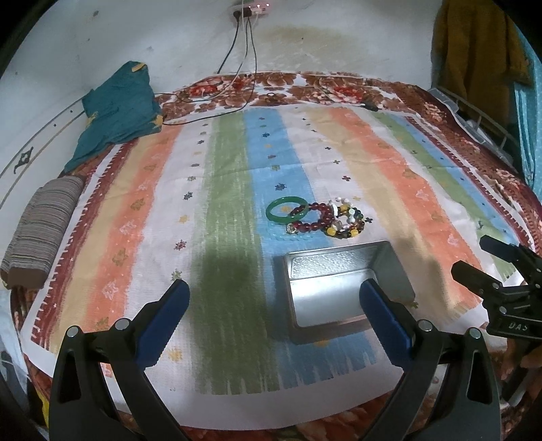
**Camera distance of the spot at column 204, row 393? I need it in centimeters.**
17.1 centimeters

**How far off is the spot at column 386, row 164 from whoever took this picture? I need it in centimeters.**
46.1 centimeters

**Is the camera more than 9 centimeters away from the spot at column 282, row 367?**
yes

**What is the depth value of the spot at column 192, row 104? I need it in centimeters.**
74.0 centimeters

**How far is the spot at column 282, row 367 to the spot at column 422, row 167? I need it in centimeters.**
60.3 centimeters

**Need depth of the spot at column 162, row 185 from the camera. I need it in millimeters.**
419 millimeters

